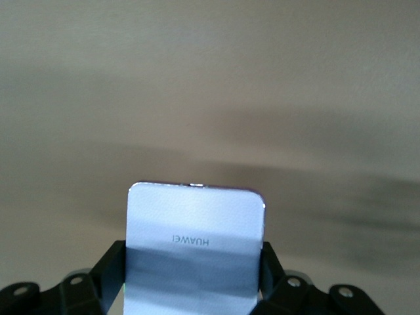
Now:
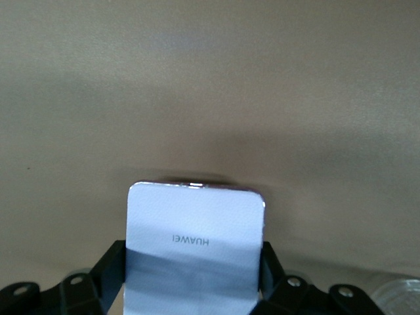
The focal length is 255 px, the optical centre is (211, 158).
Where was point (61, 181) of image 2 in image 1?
[214, 132]
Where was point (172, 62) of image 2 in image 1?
[309, 33]
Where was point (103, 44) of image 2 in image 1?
[255, 22]
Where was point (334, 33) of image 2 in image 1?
out of view
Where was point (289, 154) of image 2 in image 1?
[396, 100]
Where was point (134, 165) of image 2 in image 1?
[273, 116]
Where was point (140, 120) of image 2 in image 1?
[281, 80]
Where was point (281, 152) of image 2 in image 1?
[389, 99]
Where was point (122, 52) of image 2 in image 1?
[270, 27]
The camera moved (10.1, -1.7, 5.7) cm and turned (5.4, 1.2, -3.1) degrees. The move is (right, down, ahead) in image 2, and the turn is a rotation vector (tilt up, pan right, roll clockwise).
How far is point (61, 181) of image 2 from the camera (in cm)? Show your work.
Match in image 1: (214, 132)
Lens distortion: small
With the camera's turn undone = (214, 132) rotated by (-5.4, -1.2, 3.1) degrees = (209, 156)
Disparity in x = 209 - 61 = 148 px
Pixels from centre = 209 - 211 = -2 px
Depth = (focal length * move right - pixels from centre * move ahead) / disparity = (255 * 10.1 - (-2) * 5.7) / 148 = (2575.5 - (-11.4)) / 148 = 2586.9 / 148 = 17.5 cm
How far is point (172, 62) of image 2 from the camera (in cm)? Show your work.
Match in image 1: (309, 33)
Lens distortion: small
With the camera's turn undone = (309, 33) rotated by (-5.4, -1.2, 3.1) degrees = (305, 67)
Disparity in x = 305 - 172 = 133 px
Pixels from centre = 305 - 211 = 94 px
Depth = (focal length * move right - pixels from centre * move ahead) / disparity = (255 * 10.1 - 94 * 5.7) / 133 = (2575.5 - 535.8) / 133 = 2039.7 / 133 = 15.3 cm
